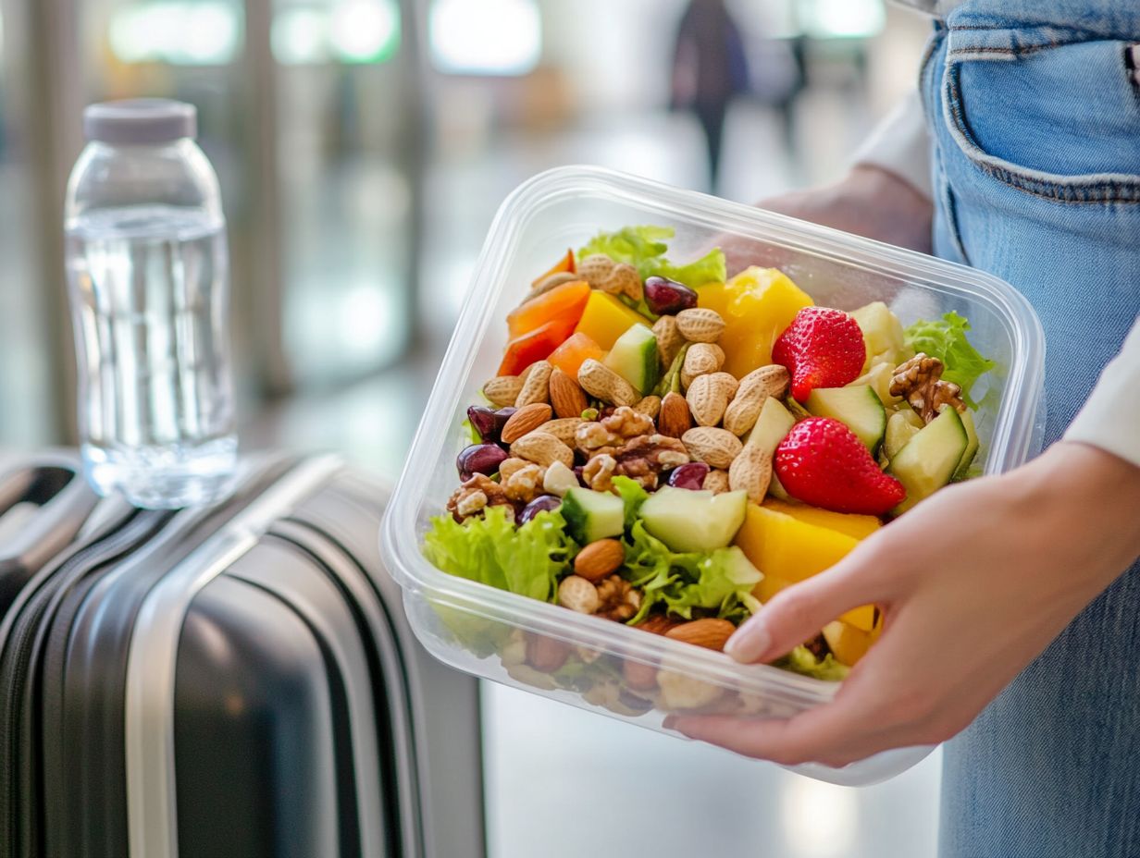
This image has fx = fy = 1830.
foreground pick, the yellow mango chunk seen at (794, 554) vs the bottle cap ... the yellow mango chunk
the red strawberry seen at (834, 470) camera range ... 61.1 cm
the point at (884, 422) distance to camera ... 64.0 cm
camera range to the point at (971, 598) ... 54.4 cm
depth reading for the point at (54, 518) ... 75.8 cm
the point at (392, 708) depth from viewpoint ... 74.1 cm
